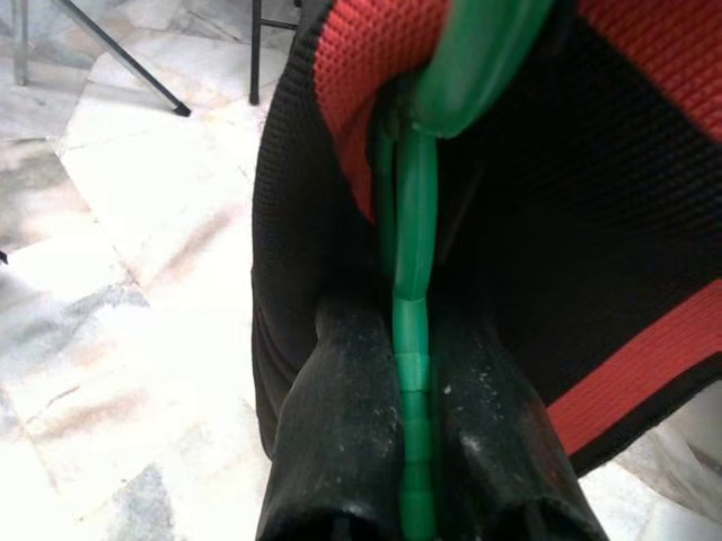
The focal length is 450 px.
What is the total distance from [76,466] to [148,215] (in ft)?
1.60

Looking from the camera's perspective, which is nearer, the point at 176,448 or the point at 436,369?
the point at 436,369

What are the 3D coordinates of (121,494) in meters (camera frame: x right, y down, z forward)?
(-0.384, 0.355, 0.729)

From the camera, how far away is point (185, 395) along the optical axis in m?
0.81

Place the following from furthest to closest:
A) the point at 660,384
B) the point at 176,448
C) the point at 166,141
the point at 166,141, the point at 176,448, the point at 660,384

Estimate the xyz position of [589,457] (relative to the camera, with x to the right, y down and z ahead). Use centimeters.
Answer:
(5.4, 4.3, 10.7)

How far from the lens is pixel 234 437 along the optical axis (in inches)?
30.82

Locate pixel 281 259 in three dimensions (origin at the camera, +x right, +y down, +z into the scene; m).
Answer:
(-0.015, -0.003, 0.086)

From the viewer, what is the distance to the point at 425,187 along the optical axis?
6.4 cm

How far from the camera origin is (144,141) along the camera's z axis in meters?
1.04

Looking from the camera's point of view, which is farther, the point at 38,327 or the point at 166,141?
the point at 166,141

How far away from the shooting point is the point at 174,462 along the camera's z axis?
29.78 inches

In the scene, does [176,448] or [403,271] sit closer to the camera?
[403,271]

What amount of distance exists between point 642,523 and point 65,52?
1634mm

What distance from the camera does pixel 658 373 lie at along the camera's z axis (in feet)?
0.28

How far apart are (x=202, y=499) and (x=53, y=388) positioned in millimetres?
331

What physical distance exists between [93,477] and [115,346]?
8.67 inches

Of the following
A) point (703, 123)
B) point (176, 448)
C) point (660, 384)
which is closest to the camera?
point (703, 123)

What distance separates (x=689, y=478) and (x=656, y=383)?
984mm

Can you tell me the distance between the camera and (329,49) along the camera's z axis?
0.06 meters

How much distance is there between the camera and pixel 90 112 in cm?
106.7

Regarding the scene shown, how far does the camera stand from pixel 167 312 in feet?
2.85

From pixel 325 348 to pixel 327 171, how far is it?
2.6cm
